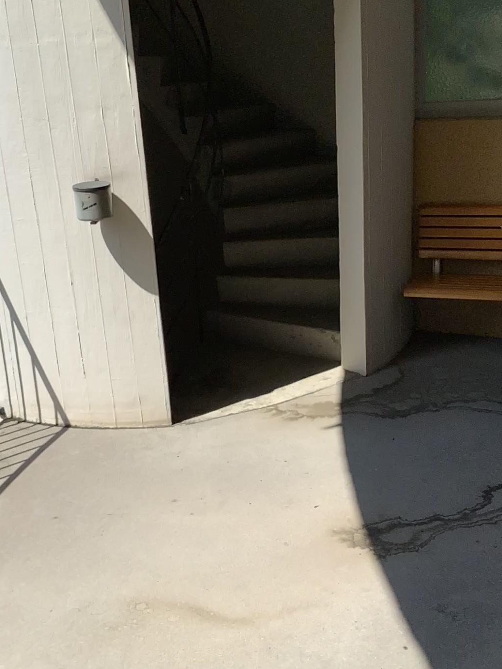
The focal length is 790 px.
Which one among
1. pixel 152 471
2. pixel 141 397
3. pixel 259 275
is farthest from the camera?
pixel 259 275

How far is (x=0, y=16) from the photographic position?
10.4 ft

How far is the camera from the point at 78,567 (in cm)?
269

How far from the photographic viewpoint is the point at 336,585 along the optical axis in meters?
2.53

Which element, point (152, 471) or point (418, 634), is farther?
point (152, 471)

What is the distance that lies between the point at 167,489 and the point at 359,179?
1.75 m

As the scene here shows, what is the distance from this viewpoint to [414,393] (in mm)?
3858

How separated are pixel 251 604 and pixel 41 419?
5.67ft

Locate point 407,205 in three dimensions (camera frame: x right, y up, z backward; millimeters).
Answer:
(881, 728, -4399)

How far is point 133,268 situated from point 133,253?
0.07 meters

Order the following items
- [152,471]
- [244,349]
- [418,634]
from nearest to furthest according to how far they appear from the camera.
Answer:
[418,634] → [152,471] → [244,349]

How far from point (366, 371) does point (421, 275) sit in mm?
844

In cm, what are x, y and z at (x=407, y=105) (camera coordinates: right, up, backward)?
(84, 123, -416)

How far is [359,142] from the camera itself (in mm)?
3761

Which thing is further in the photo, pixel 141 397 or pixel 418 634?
pixel 141 397

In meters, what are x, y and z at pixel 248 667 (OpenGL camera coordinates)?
(-0.01, -0.91, -2.22)

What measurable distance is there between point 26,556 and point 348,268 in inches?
80.6

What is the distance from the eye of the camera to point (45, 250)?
3490 mm

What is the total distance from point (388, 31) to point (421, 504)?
91.0 inches

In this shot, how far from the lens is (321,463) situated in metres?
3.27

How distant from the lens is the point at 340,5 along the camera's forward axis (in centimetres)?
355

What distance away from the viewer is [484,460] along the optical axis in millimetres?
3214
